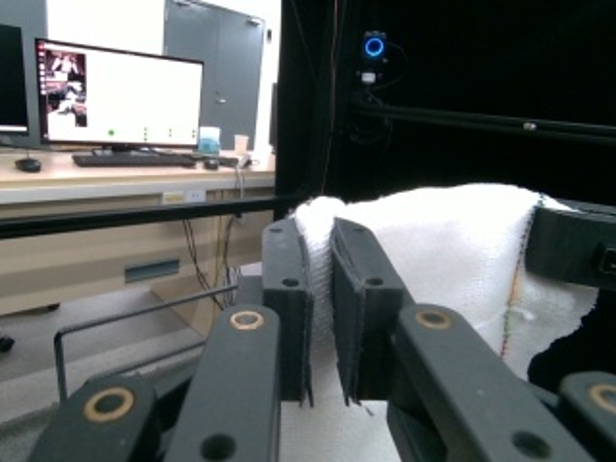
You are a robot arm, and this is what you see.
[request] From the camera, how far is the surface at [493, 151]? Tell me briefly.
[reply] The range from the camera to the surface at [493, 151] is 116.5 cm.
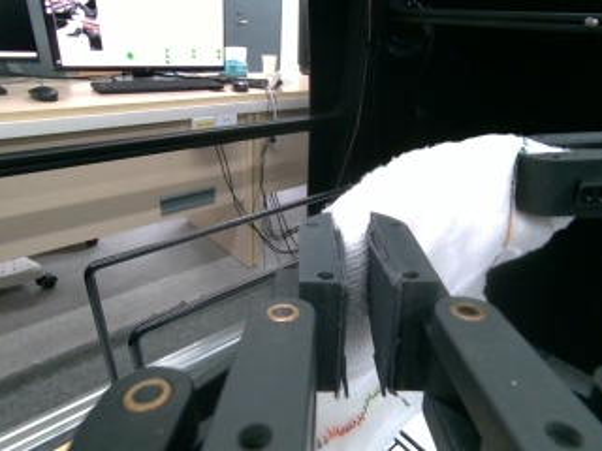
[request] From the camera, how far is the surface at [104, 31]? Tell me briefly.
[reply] The range from the camera to the surface at [104, 31] is 138.4 cm.
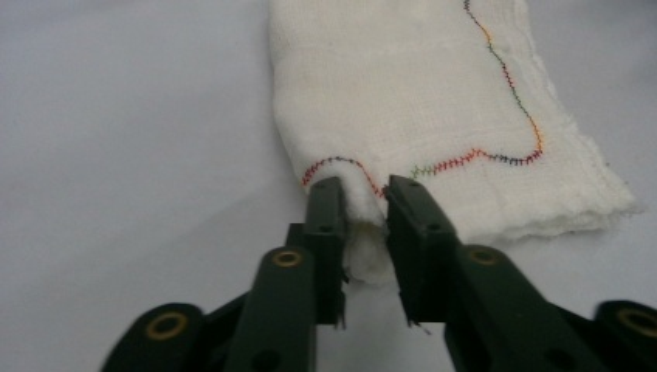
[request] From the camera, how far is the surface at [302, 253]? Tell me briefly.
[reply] The range from the camera to the surface at [302, 253] is 7.0 cm.
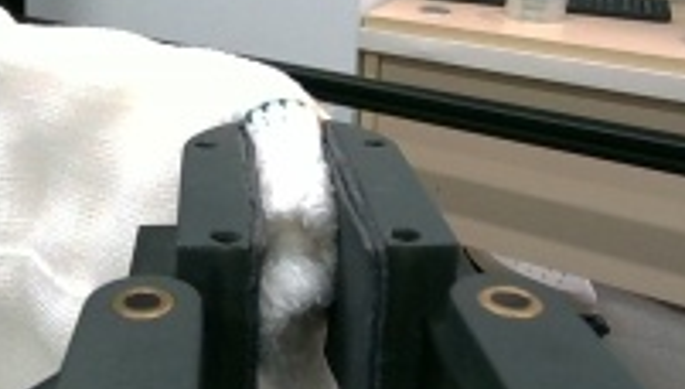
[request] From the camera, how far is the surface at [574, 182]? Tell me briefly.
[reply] The range from the camera to the surface at [574, 182] is 133.8 cm.
